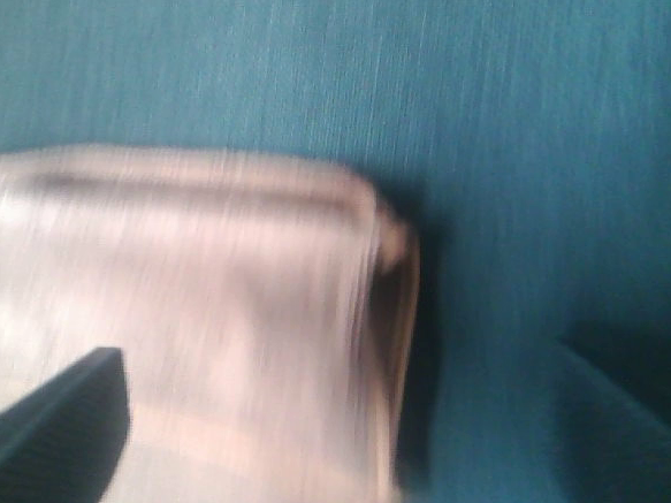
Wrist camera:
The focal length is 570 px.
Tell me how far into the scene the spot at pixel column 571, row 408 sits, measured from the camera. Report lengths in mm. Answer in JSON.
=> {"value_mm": 107}
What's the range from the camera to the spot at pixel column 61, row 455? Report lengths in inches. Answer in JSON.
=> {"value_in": 3.6}
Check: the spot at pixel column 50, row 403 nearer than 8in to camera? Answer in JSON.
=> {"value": true}
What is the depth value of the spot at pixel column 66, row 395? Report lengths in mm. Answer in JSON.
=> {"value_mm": 95}
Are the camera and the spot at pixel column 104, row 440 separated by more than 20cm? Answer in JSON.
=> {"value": false}
